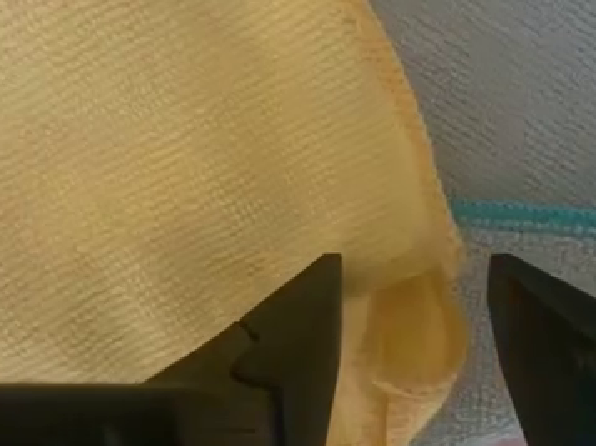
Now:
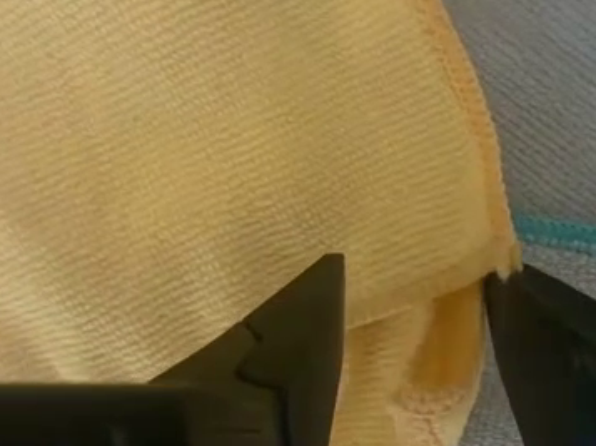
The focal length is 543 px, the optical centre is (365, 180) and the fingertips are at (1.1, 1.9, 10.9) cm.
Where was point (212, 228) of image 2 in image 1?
[137, 236]
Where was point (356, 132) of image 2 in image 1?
[283, 129]
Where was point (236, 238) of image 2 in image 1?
[163, 245]
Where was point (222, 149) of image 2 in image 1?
[141, 154]
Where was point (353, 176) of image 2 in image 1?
[283, 174]
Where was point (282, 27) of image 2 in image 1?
[195, 23]
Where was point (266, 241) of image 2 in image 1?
[195, 246]
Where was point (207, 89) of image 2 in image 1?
[119, 92]
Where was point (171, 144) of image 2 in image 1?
[84, 152]
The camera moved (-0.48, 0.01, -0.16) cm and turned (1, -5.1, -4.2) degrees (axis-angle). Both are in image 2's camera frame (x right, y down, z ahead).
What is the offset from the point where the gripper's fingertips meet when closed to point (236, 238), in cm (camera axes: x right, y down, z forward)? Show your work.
In image 1: (163, 245)
Lens distortion: small
Corrected for the turn = (163, 245) rotated by (-1, 5.1, 4.2) degrees = (212, 240)
Shift in x = 212 − 236 = -24 px
Pixels from centre = 212 − 365 = -153 px
Depth = (focal length × move right − pixels from centre × move ahead) ÷ shift = (543 × (-0.48) − (-153) × (-0.16)) ÷ (-24) = (-260.64 − 24.48) ÷ (-24) = -285.12 ÷ (-24) = 11.9 cm
Right of the camera = (x − centre x) × depth ÷ focal length = (236 − 365) × 11.9 ÷ 543 = -2.8 cm
Down from the camera = (y − centre y) × depth ÷ focal length = (238 − 180) × 11.9 ÷ 543 = 1.3 cm
From the fingertips = (right, down, depth) − fingertips = (-2.8, 1.3, 11.9) − (1.1, 1.9, 10.9) = (-3.9, -0.6, 1.0) cm
Between the fingers? maybe
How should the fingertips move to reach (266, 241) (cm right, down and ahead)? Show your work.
In image 1: (195, 246)
Lens distortion: small
Corrected for the turn = (195, 246) rotated by (-1, 5.1, 4.2) degrees = (242, 243)
Shift in x = 242 − 266 = -24 px
Pixels from centre = 242 − 365 = -123 px
Depth = (focal length × move right − pixels from centre × move ahead) ÷ shift = (543 × (-0.48) − (-123) × (-0.16)) ÷ (-24) = (-260.64 − 19.68) ÷ (-24) = -280.32 ÷ (-24) = 11.7 cm
Right of the camera = (x − centre x) × depth ÷ focal length = (266 − 365) × 11.7 ÷ 543 = -2.1 cm
Down from the camera = (y − centre y) × depth ÷ focal length = (241 − 180) × 11.7 ÷ 543 = 1.3 cm
From the fingertips = (right, down, depth) − fingertips = (-2.1, 1.3, 11.7) − (1.1, 1.9, 10.9) = (-3.2, -0.6, 0.8) cm
Between the fingers? maybe
